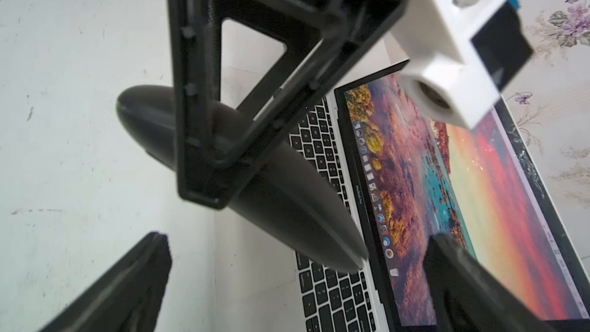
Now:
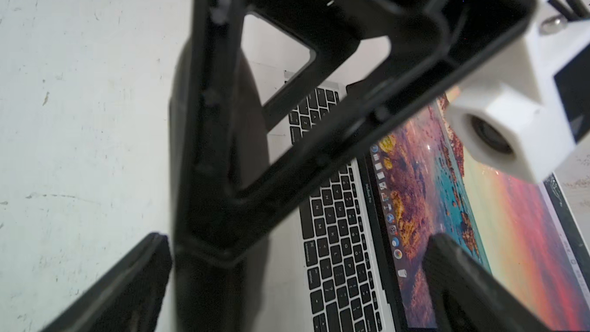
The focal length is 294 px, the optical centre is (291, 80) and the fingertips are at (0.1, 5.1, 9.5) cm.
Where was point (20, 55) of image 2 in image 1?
[3, 71]
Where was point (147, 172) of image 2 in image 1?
[135, 184]
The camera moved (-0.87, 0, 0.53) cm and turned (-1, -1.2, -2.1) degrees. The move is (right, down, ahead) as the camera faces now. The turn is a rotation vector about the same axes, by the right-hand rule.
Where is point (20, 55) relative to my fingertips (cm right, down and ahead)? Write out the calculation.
Match in image 1: (3, 71)
Lens distortion: small
Without the rotation = (3, 71) rotated by (1, 1.2, 2.1) degrees = (15, 56)
Shift in x = 15 - 20 = -5 px, too small to triangulate
Estimated depth ≈ 22.4 cm
Right of the camera ≈ -20.8 cm
Down from the camera ≈ -1.8 cm
Offset = (right, down, depth) - fingertips = (-20.8, -1.8, 22.4) - (0.1, 5.1, 9.5) = (-20.9, -6.9, 12.9) cm
Between the fingers? no
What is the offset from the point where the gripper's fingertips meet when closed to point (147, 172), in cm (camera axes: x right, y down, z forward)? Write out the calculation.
Match in image 1: (135, 184)
Lens distortion: small
Without the rotation = (135, 184) rotated by (1, 1.2, 2.1) degrees = (140, 172)
Shift in x = 140 - 147 = -7 px, too small to triangulate
Estimated depth ≈ 24.8 cm
Right of the camera ≈ -12.2 cm
Down from the camera ≈ 7.3 cm
Offset = (right, down, depth) - fingertips = (-12.2, 7.3, 24.8) - (0.1, 5.1, 9.5) = (-12.3, 2.2, 15.3) cm
Between the fingers? no
